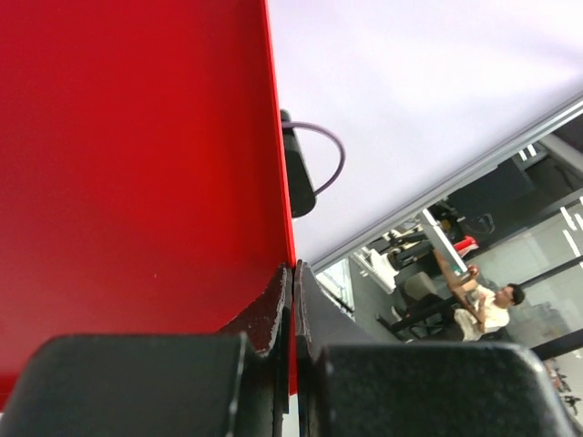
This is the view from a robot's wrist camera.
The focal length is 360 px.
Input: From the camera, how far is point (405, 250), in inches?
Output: Maybe 68.1 inches.
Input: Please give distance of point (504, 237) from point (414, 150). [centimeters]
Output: They're about 597.2 centimeters apart.
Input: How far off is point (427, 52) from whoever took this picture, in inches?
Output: Somewhere near 30.9 inches.
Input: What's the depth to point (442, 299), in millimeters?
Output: Estimated at 4415 millimeters.
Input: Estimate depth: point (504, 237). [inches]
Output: 235.3 inches, roughly.
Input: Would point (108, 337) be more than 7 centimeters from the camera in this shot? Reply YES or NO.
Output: NO
